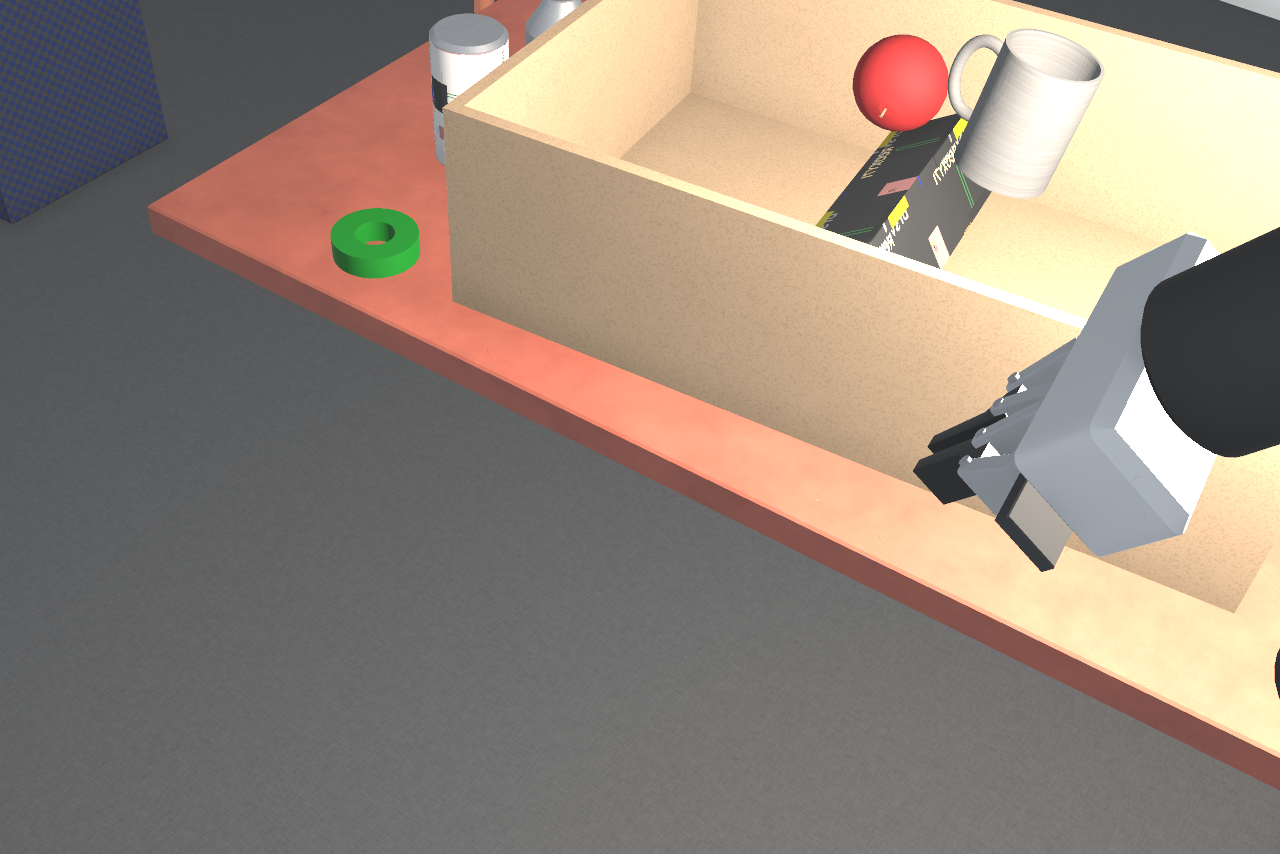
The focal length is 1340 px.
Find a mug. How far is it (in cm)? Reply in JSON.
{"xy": [1023, 109], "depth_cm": 99.8}
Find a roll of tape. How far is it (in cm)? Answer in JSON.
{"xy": [378, 255], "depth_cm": 105.1}
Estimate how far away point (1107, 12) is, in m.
3.02
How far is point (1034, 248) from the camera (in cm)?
113.5
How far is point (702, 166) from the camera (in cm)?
120.0
